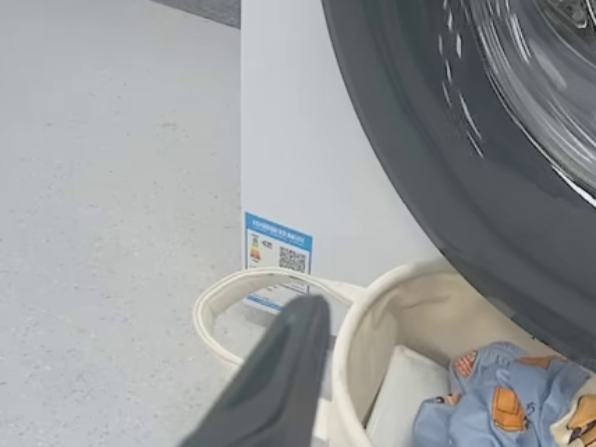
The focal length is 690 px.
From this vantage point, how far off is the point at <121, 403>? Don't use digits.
Six hundred ninety-nine millimetres.
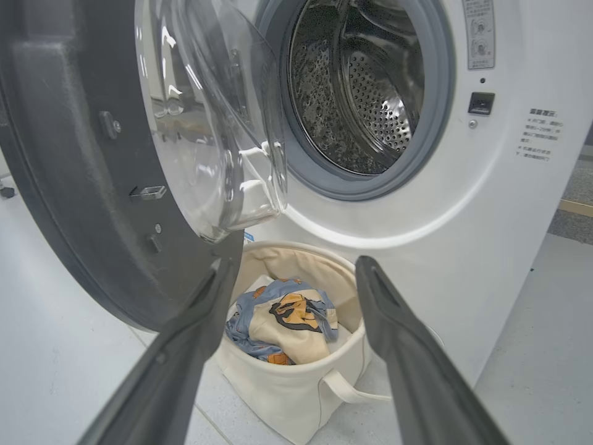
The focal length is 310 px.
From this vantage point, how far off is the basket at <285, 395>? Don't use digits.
Three hundred ninety-two millimetres.
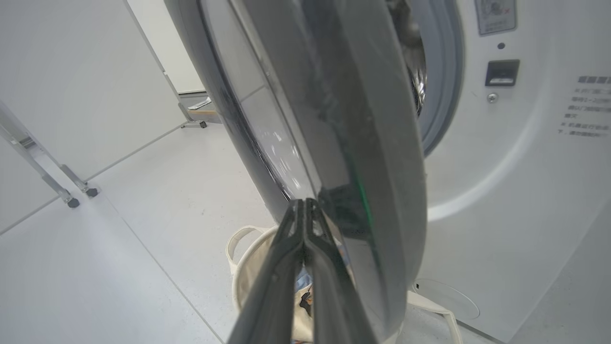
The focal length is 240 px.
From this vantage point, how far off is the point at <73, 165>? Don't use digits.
One thousand five hundred sixty-four millimetres.
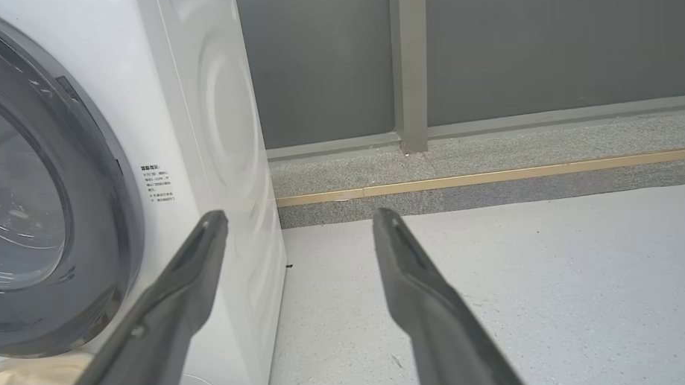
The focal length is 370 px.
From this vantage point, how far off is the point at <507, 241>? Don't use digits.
One thousand forty-one millimetres.
